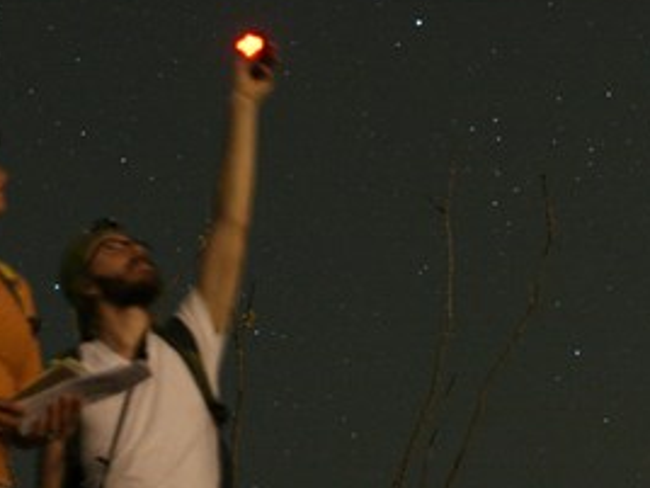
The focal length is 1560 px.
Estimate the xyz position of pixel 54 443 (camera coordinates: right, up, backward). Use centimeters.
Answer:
(-58, -42, -336)

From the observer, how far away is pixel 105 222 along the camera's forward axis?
3.76 metres

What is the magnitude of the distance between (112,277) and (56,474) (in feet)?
1.51

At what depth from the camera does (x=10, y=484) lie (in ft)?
10.8

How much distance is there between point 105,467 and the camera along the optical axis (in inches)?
135

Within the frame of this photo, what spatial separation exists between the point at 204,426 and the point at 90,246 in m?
0.53

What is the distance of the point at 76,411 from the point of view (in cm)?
317

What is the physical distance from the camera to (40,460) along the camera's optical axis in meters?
3.56

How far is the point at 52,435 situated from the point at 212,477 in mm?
427

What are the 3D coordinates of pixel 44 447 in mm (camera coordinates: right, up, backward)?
(-621, -450, -3493)

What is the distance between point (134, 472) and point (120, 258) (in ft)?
1.75

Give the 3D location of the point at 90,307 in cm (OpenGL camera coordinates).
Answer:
(-54, -15, -365)

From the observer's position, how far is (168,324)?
12.0ft

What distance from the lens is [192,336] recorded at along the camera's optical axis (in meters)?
3.63

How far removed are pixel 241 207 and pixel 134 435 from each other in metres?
0.69

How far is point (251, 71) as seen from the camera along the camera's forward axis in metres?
3.92

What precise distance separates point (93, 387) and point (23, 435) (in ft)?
0.57

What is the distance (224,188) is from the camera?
12.6 feet
